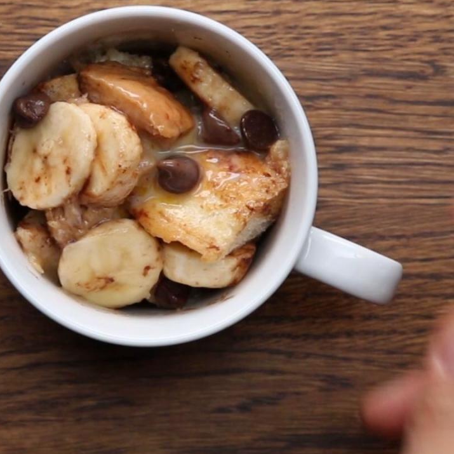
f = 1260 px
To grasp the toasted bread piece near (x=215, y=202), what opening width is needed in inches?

1

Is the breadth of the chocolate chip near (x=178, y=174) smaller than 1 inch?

Yep

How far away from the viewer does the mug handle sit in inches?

13

